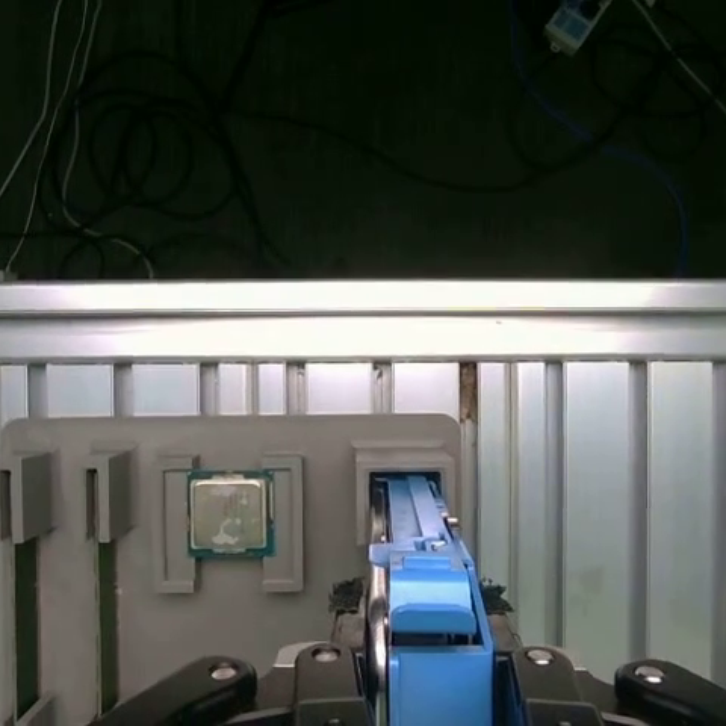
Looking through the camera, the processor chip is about 25.5 cm away.
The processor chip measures 3.4 cm across.
